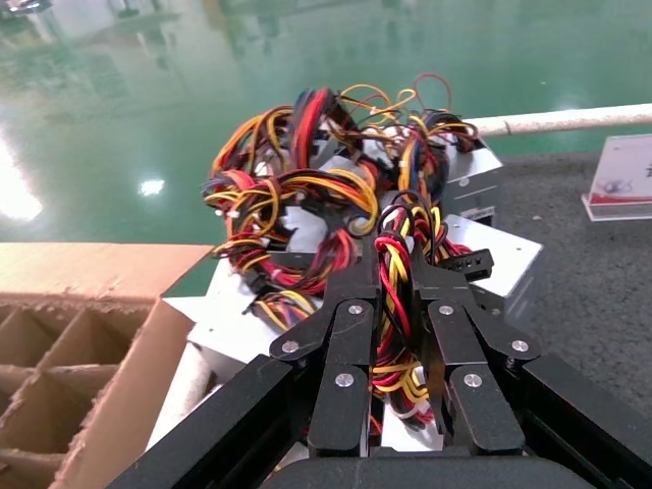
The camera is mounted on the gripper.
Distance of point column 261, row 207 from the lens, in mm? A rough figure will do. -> Maybe 361 millimeters.
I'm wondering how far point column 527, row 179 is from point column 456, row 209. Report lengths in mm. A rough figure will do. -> The distance is about 239 millimeters.
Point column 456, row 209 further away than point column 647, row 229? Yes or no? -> no
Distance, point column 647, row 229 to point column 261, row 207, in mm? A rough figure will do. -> Just about 461 millimeters.
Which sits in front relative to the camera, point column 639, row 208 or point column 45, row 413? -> Point column 45, row 413 is closer to the camera.
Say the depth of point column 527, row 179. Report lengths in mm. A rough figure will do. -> The camera is 608 millimeters from point column 527, row 179.
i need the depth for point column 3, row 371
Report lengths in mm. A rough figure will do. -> Roughly 471 millimeters.
